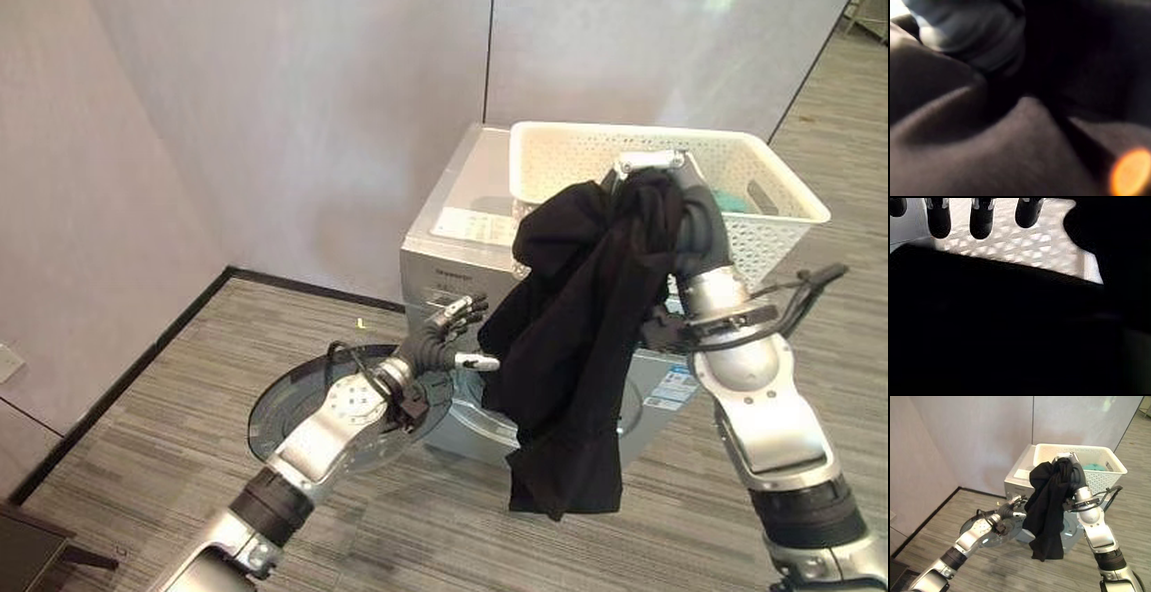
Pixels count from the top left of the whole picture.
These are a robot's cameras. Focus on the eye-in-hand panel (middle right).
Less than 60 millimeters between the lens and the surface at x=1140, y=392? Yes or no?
no
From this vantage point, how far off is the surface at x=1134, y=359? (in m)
about 0.09 meters
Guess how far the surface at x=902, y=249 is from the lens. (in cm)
about 22 centimeters
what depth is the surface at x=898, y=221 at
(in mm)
about 306 millimeters
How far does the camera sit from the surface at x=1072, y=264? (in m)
about 0.33 meters
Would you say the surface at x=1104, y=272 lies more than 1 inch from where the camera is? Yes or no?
yes
